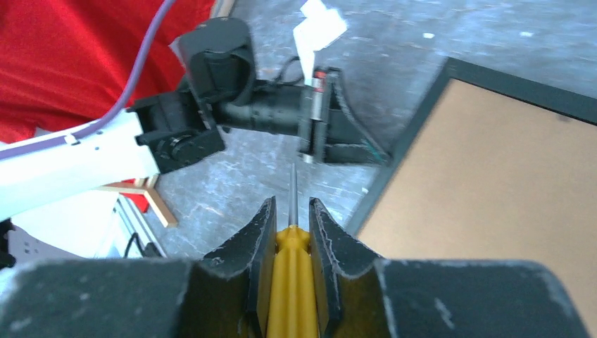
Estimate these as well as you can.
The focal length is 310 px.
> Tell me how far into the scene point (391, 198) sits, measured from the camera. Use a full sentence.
From where the picture was taken, point (391, 198) is about 34.7 centimeters away.
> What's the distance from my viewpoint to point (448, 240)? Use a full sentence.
The camera sees point (448, 240) at a depth of 30.7 centimeters.
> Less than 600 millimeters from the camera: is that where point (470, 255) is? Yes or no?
yes
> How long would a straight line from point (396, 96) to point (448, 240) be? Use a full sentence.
distance from point (396, 96) to point (448, 240) is roughly 18.2 centimeters
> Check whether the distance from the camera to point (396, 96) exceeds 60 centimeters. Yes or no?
no
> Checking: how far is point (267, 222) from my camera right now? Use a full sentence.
Along the camera's viewing axis, point (267, 222) is 10.8 centimeters out.
